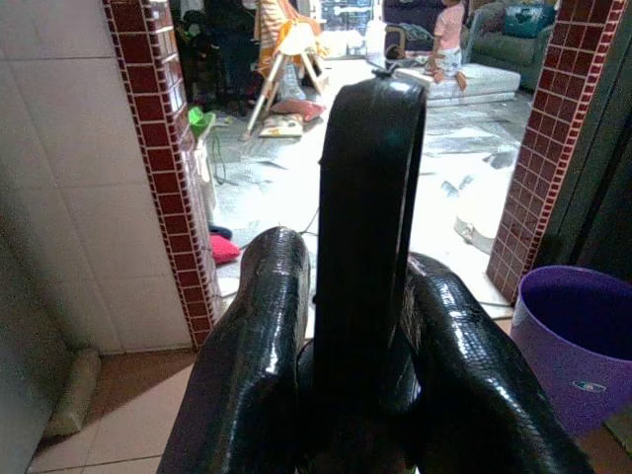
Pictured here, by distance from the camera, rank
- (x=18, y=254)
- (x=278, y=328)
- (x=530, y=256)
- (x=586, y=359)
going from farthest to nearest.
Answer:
(x=530, y=256), (x=18, y=254), (x=586, y=359), (x=278, y=328)

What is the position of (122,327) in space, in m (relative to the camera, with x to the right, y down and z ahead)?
(-0.509, 0.242, 1.049)

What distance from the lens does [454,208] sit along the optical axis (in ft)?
5.696

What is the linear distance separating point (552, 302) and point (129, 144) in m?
0.985

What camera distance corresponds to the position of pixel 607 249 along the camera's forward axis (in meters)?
1.065

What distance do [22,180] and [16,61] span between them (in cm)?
23.6

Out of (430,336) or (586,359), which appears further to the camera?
(586,359)

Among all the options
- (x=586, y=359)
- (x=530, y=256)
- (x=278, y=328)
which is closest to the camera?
(x=278, y=328)

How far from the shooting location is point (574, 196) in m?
1.029

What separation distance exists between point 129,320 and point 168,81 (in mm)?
616

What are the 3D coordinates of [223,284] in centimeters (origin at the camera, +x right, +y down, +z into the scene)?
(-31.1, 16.6, 133.3)

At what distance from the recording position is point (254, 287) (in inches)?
2.71

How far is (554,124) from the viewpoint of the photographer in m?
0.993

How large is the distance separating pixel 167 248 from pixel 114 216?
0.132 m

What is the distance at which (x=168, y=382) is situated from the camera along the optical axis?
102.0 centimetres

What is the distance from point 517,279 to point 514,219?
17.7 cm

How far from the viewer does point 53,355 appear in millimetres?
898

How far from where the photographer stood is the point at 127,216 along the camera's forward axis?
887 mm

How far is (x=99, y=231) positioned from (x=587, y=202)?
1202mm

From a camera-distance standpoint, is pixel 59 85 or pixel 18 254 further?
pixel 18 254

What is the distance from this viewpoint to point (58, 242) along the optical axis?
904mm

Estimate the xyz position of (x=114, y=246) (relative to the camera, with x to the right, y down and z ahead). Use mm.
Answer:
(-468, 27, 922)
